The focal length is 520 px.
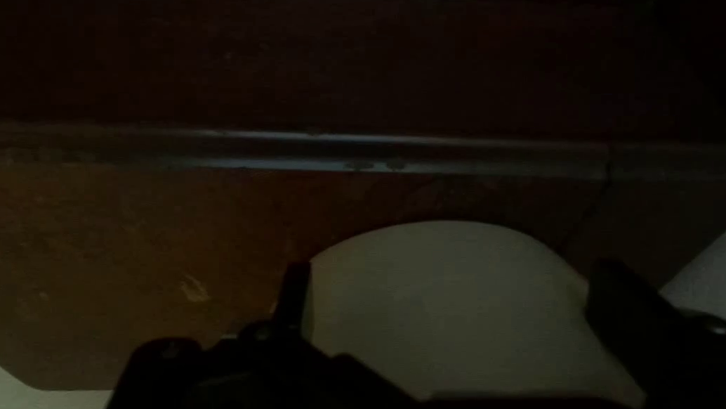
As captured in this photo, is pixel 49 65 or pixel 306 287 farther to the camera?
pixel 49 65

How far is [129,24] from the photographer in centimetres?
22.2

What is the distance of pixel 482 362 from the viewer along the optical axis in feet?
0.495

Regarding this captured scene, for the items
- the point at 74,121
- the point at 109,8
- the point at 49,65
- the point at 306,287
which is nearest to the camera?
the point at 306,287

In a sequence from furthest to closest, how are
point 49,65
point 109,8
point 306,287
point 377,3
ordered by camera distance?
1. point 377,3
2. point 109,8
3. point 49,65
4. point 306,287

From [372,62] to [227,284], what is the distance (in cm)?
11.9

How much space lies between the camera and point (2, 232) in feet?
0.657

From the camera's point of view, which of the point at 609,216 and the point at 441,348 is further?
the point at 609,216

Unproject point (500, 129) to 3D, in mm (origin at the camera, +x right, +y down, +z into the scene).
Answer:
(51, -28, 192)

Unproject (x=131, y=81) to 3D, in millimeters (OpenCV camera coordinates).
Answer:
(-87, -46, 194)

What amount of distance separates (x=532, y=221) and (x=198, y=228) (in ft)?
0.440

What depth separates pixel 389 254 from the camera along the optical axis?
189mm

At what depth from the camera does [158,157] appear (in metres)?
0.174

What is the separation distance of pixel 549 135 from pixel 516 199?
0.086ft

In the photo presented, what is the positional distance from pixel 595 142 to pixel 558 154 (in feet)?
0.050

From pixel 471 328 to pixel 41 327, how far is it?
22.8 cm

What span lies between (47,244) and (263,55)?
0.383ft

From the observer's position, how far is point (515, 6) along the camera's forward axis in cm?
26.2

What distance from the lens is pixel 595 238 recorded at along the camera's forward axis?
0.737 feet

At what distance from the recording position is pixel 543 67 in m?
0.225

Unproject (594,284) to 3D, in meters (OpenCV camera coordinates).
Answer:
(0.071, 0.025, 0.157)

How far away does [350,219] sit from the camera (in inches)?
7.97

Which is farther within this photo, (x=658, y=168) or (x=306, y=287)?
(x=658, y=168)
